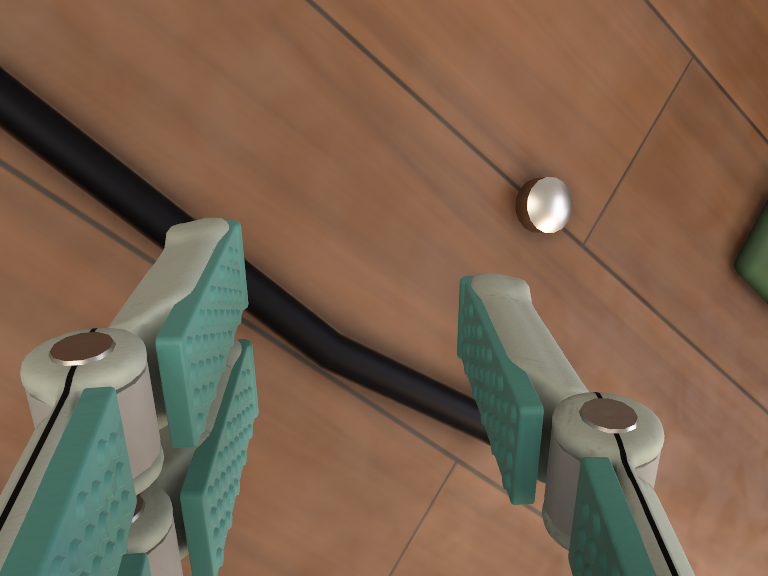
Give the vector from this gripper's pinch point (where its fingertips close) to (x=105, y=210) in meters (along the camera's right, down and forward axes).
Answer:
(-0.104, -0.044, 0.150)

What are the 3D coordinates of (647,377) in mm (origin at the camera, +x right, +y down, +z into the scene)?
(149, 51, 407)

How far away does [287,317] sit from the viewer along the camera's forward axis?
29.8 cm

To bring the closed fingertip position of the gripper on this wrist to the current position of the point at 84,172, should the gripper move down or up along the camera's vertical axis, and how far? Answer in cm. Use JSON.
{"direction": "up", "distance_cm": 5.6}

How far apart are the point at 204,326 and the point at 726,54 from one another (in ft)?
1.329

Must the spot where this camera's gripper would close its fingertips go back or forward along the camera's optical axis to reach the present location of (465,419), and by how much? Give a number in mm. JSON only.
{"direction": "forward", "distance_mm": 206}

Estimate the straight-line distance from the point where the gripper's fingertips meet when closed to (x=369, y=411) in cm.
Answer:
20.9

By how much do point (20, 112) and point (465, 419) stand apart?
22.4 centimetres

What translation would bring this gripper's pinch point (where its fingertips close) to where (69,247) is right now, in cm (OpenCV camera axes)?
(-11.7, -2.9, 14.6)

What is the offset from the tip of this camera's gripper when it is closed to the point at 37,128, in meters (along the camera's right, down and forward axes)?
(-0.118, -0.070, 0.123)

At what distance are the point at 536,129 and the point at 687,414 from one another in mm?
194

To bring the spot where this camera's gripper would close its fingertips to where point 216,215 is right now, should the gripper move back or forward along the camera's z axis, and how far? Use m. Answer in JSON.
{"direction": "forward", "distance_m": 0.168}

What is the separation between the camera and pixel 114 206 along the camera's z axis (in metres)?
0.270

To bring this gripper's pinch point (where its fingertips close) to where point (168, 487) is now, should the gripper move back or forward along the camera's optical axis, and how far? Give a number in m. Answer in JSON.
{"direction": "back", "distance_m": 0.021}

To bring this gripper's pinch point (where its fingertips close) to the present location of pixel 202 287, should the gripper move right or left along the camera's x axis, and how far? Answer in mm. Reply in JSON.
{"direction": "left", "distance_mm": 23}

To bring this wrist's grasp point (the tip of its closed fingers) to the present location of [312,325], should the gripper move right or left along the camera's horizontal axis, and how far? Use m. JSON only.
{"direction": "left", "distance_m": 0.025}

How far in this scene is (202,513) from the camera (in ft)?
0.351

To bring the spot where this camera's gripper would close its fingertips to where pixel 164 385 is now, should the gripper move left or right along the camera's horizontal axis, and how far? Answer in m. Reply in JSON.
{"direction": "left", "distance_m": 0.025}

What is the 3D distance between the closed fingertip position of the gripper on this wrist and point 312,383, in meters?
0.196

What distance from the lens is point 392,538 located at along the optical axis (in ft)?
1.137
